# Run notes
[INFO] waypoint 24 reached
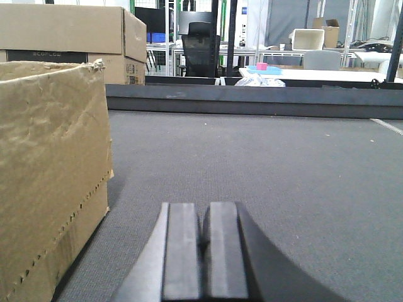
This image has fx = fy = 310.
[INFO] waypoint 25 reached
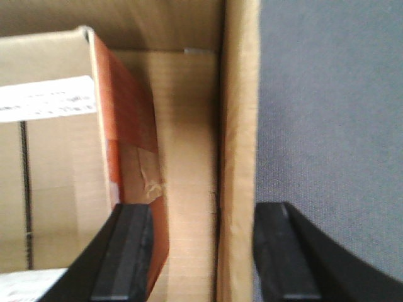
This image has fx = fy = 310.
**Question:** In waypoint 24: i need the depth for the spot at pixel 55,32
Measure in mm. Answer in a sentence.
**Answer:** The photo places the spot at pixel 55,32 at a depth of 919 millimeters.

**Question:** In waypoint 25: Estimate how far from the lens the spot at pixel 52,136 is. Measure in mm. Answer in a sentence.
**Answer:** Looking through the camera, the spot at pixel 52,136 is about 275 millimeters away.

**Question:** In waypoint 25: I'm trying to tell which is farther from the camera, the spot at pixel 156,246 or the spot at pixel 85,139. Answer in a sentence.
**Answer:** Of the spot at pixel 156,246 and the spot at pixel 85,139, the one sitting further away is the spot at pixel 85,139.

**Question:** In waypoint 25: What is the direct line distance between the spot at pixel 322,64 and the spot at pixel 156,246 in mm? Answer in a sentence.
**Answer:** A string stretched from the spot at pixel 322,64 to the spot at pixel 156,246 would measure 223 millimeters.

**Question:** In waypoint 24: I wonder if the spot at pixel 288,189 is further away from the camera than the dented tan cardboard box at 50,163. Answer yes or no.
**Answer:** Yes.

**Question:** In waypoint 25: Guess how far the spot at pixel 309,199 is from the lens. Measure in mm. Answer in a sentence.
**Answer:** The range from the camera to the spot at pixel 309,199 is 280 millimeters.

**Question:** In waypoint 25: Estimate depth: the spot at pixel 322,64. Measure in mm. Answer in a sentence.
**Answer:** Seen from the camera, the spot at pixel 322,64 lies at a depth of 294 millimeters.

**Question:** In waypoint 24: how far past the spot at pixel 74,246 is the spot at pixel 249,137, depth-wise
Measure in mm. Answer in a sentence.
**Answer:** From the camera, the spot at pixel 249,137 is more distant than the spot at pixel 74,246 by 421 millimeters.

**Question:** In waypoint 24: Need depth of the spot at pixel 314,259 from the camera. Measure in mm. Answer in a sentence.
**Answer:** The camera's distance to the spot at pixel 314,259 comes out to 338 millimeters.

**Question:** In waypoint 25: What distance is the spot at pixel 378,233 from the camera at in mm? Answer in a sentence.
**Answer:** The camera's distance to the spot at pixel 378,233 comes out to 272 millimeters.

